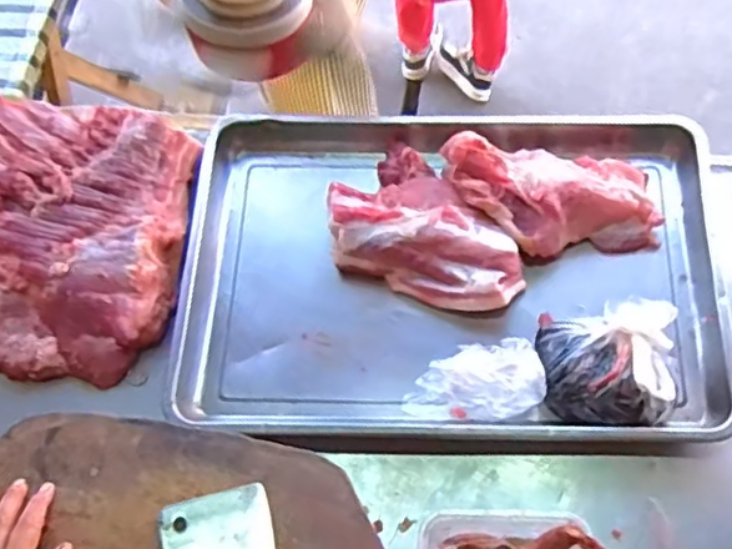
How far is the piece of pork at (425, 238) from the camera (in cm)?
81.1
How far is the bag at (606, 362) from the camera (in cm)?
74.7
